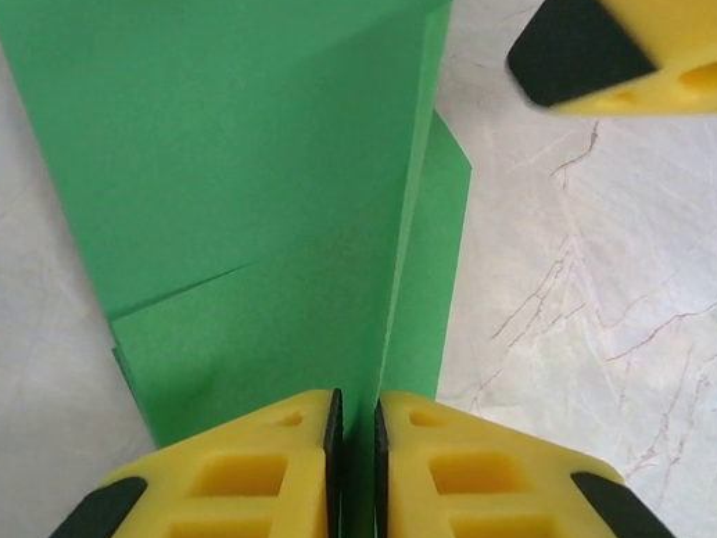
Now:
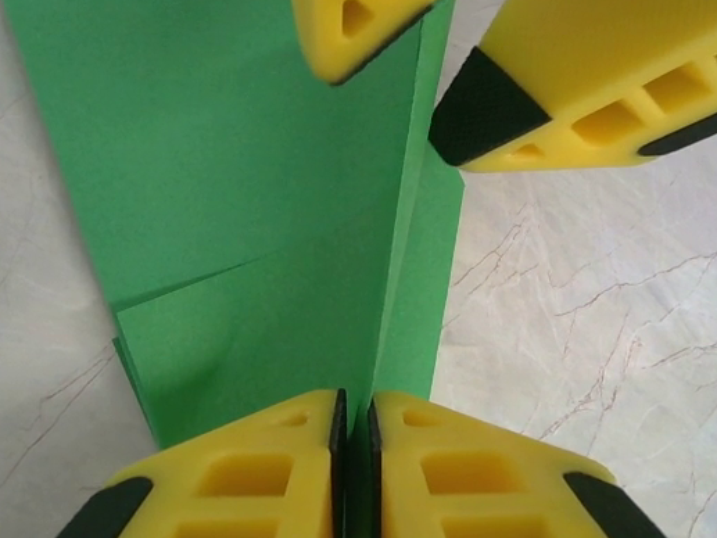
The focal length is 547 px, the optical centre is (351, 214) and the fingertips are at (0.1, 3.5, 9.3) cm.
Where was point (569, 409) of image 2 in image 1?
[630, 467]
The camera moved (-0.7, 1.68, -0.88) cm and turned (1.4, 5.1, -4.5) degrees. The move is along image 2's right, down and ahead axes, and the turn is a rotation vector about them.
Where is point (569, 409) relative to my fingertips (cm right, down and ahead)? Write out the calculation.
Match in image 1: (630, 467)
Lens distortion: small
With the camera's turn undone = (630, 467) rotated by (-1.4, -5.1, 4.5) degrees = (554, 492)
Parallax in y = 492 - 409 = 83 px
Pixels from centre = 492 - 214 = 278 px
Depth = (focal length · move down - pixels from centre · move ahead) / parallax = (547 · 1.68 - 278 · (-0.88)) / 83 = (918.96 - (-244.64)) / 83 = 1163.6 / 83 = 14.0 cm
Right of the camera = (x - centre x) · depth / focal length = (569 - 351) · 14.0 / 547 = 5.6 cm
Down from the camera = (y - centre y) · depth / focal length = (409 - 214) · 14.0 / 547 = 5.0 cm
Offset = (right, down, depth) - fingertips = (5.6, 5.0, 14.0) - (0.1, 3.5, 9.3) = (5.5, 1.5, 4.7) cm
Between the fingers? no
